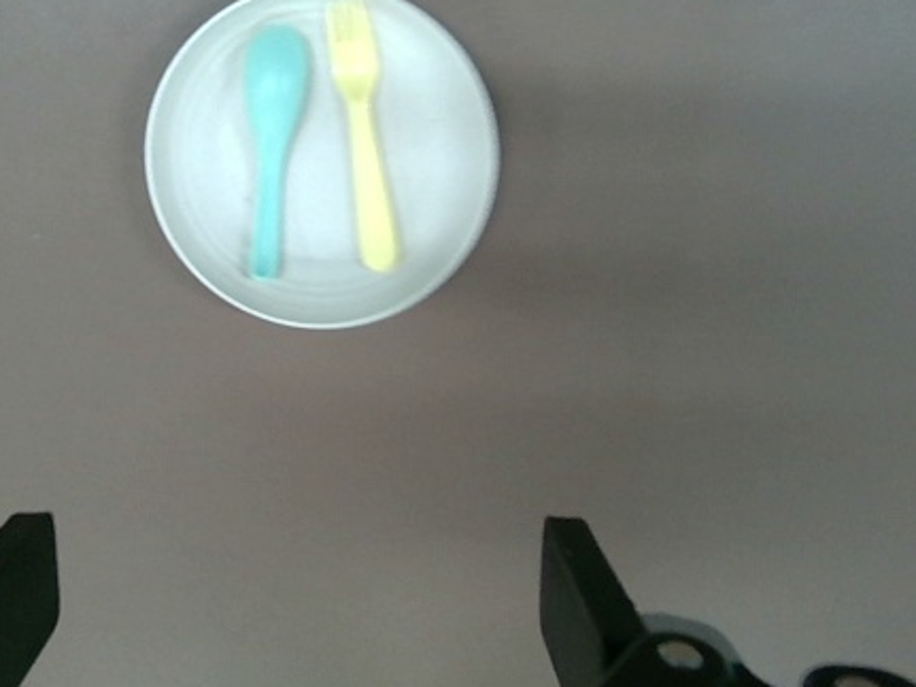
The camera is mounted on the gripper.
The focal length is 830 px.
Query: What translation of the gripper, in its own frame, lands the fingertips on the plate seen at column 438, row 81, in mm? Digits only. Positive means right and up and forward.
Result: [60, 137, 325]
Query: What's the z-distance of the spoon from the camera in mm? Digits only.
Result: 475
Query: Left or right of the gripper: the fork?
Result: right
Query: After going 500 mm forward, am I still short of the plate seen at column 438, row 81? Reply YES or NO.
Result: NO
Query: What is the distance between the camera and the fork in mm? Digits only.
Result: 482
